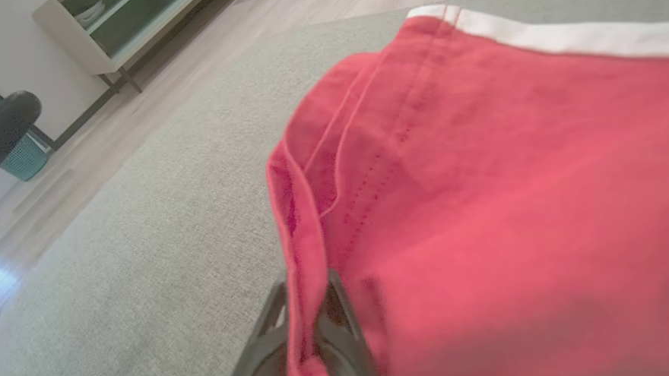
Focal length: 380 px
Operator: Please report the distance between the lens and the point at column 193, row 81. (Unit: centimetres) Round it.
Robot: 177 cm
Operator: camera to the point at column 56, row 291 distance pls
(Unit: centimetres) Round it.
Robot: 31 cm
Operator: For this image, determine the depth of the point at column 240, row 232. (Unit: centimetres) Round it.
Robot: 23 cm
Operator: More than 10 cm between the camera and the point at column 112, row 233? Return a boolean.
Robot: True
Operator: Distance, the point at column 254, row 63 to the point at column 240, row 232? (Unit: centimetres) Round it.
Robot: 31 cm
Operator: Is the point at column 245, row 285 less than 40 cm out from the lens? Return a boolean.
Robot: True
